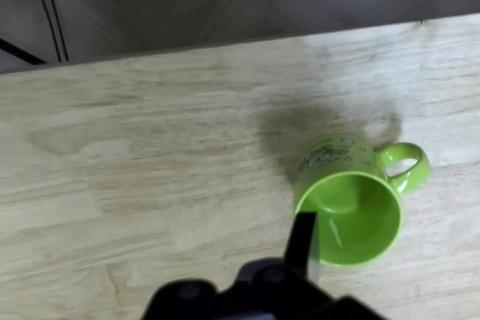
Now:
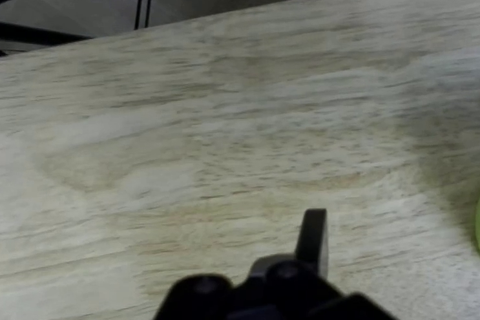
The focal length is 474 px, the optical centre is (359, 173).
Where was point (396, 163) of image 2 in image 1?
[247, 142]
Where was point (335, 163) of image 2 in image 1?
[212, 141]
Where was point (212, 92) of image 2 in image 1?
[136, 100]
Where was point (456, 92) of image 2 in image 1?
[279, 105]
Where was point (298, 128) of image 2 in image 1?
[189, 121]
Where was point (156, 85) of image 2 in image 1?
[101, 95]
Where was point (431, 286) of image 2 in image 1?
[269, 206]
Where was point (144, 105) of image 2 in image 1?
[94, 106]
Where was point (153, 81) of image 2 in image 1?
[99, 93]
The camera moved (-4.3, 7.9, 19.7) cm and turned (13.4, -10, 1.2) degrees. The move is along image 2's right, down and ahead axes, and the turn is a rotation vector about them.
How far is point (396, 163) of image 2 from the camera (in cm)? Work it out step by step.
Match in image 1: (247, 142)
Lens distortion: small
Corrected for the turn = (247, 142) rotated by (-13.4, 10, -1.2) degrees = (332, 255)
Parallax in y = 255 - 163 = 92 px
Pixels from centre = 255 - 173 = 82 px
Depth = (focal length × move down - pixels from centre × move ahead) / parallax = (474 × 7.9 - 82 × 19.7) / 92 = (3744.6 - 1615.4) / 92 = 2129.2 / 92 = 23.1 cm
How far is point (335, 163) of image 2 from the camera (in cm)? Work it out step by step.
Match in image 1: (212, 141)
Lens distortion: small
Corrected for the turn = (212, 141) rotated by (-13.4, 10, -1.2) degrees = (299, 254)
Parallax in y = 254 - 163 = 91 px
Pixels from centre = 254 - 173 = 81 px
Depth = (focal length × move down - pixels from centre × move ahead) / parallax = (474 × 7.9 - 81 × 19.7) / 91 = (3744.6 - 1595.7) / 91 = 2148.9 / 91 = 23.6 cm
